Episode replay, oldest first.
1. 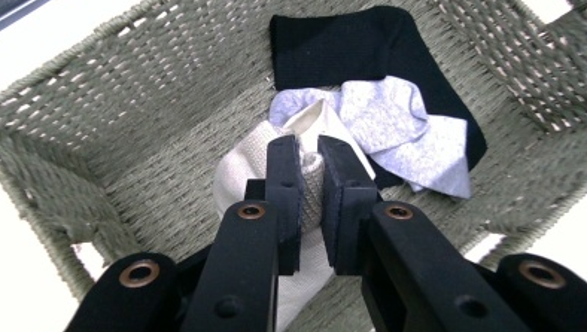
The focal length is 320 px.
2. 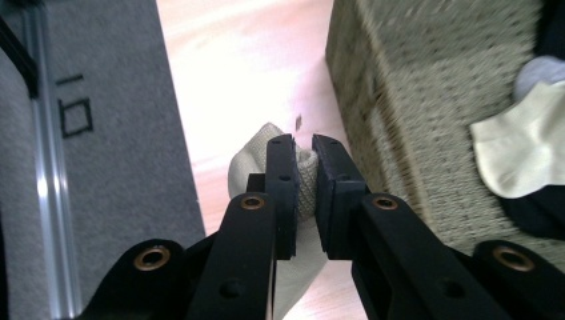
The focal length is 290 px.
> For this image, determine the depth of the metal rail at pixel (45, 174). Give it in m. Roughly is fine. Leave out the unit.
0.94
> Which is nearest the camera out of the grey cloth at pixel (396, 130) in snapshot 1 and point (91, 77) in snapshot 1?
point (91, 77) in snapshot 1
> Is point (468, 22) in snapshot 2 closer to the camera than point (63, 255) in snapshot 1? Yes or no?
no
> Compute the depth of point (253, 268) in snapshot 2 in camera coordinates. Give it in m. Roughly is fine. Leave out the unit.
0.06
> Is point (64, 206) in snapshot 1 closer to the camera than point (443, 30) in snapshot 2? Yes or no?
yes
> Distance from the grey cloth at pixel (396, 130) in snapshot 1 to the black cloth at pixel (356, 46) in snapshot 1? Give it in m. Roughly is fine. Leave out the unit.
0.10
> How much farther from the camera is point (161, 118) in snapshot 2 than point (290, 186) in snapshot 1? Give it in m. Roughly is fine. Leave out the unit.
0.87
